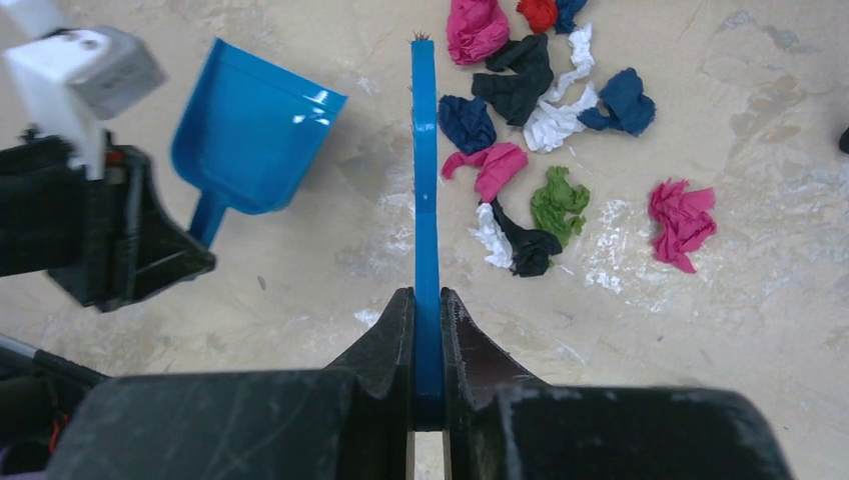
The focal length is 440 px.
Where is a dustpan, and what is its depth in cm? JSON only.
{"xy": [255, 124], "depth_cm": 33.6}
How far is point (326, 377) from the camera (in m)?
0.035
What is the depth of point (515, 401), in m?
0.034
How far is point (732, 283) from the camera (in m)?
0.332
